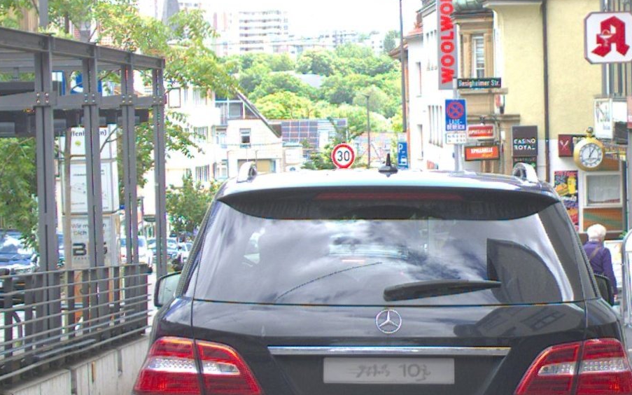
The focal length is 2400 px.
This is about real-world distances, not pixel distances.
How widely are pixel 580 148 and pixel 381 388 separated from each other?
185 feet

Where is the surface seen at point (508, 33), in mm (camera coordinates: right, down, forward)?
(5392, -4551, 67258)

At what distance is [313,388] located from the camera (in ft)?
26.6

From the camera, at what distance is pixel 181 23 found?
1153 inches

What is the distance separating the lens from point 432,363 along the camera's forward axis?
8105mm

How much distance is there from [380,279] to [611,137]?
4615 cm

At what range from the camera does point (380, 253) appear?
8.23m

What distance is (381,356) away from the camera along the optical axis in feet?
26.5

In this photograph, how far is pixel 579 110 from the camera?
210 ft

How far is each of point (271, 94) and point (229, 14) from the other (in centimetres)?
141

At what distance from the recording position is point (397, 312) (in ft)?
26.7

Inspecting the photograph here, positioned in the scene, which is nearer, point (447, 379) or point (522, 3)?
point (447, 379)

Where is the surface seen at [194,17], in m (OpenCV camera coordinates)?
(-1.63, -2.41, 32.54)

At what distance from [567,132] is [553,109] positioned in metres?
0.71

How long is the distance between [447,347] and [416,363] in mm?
138

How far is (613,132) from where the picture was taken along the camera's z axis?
6322cm

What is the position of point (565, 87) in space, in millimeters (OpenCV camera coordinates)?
(6668, -2918, 64094)

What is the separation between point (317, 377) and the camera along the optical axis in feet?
26.8

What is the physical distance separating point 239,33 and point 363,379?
2469 cm
